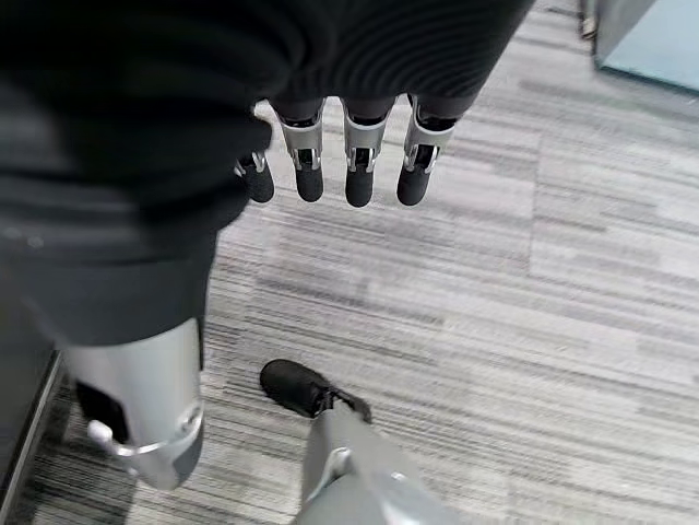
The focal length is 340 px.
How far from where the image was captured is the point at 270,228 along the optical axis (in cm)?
61.7

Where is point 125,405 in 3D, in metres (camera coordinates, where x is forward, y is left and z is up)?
(0.073, 0.044, -0.027)

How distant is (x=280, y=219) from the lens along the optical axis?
0.62m

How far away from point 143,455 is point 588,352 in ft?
2.11

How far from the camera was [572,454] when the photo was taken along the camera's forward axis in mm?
506

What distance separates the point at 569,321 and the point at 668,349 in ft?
0.52

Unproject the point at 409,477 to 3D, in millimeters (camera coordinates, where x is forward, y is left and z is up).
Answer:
(209, -46, -120)

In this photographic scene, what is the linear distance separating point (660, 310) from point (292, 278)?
23.85 inches

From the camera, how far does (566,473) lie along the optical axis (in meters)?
0.50

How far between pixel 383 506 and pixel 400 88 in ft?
0.58

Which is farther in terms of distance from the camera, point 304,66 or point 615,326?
point 615,326

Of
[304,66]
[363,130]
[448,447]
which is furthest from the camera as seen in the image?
[448,447]

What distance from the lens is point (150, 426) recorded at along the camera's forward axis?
78 mm

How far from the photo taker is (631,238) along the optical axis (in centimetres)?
58.9

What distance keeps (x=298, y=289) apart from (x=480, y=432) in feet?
1.17

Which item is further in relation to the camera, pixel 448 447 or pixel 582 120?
pixel 582 120

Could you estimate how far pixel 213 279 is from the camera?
596mm

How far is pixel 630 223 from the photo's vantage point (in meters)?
0.60

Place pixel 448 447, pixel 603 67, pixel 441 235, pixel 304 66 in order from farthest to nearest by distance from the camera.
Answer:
pixel 603 67
pixel 441 235
pixel 448 447
pixel 304 66

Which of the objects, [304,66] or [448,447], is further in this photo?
[448,447]

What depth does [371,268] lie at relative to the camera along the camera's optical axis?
589 mm

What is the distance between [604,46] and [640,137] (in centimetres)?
19.3

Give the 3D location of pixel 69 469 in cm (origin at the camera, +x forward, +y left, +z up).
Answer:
(50.8, 38.9, -28.3)
